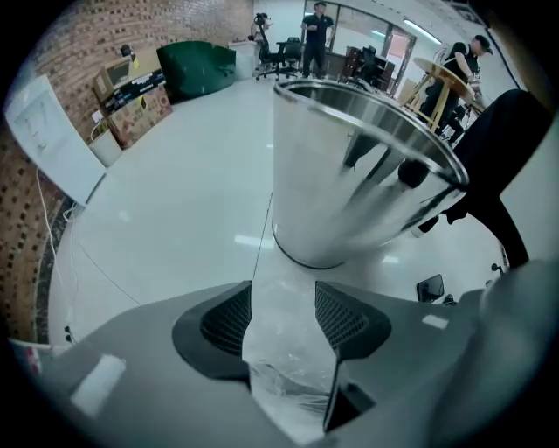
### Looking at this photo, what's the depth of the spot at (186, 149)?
Depth: 52.6 cm.

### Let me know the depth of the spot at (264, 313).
About 26.0 cm from the camera.

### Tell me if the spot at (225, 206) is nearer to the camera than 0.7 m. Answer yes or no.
Yes

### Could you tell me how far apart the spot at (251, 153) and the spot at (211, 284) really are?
Roughly 49.2 cm in a straight line.

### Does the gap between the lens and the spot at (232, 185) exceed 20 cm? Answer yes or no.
Yes

